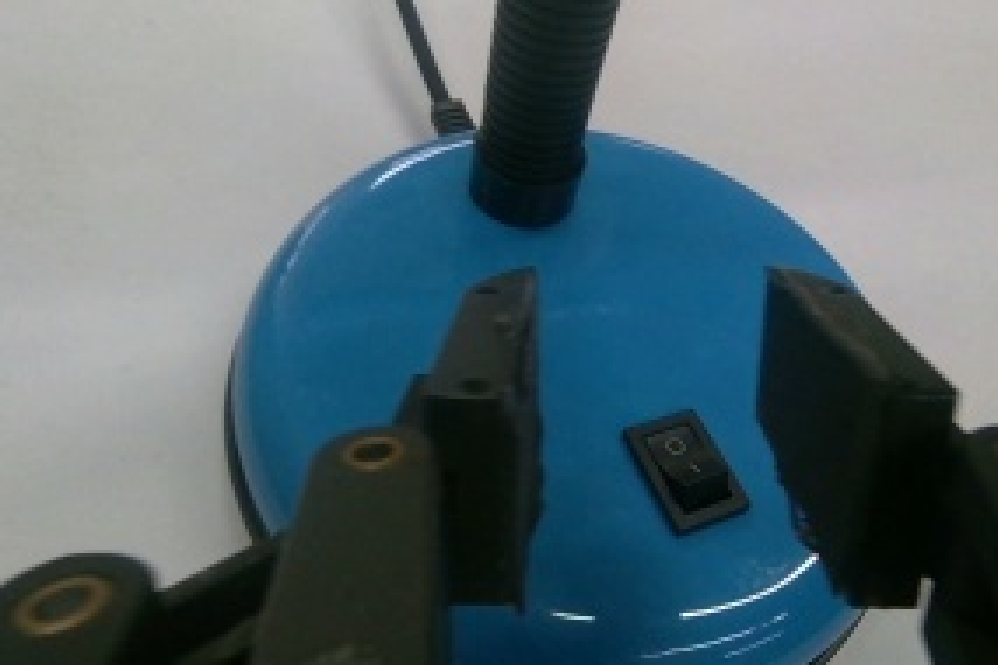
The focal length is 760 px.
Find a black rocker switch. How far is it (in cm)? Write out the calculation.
Position in the image: (691, 477)
Endpoints: (662, 421), (711, 518)
Size in pixels = √((711 − 662)² + (518 − 421)²) = 109 px
Physical size ≈ 1.9 cm
Distance from the camera = focal length × physical size / size in pixels = 760 × 1.9 / 109 = 13.2 cm
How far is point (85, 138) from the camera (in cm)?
19.3
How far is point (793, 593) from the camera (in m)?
0.124
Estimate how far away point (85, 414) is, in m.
0.146
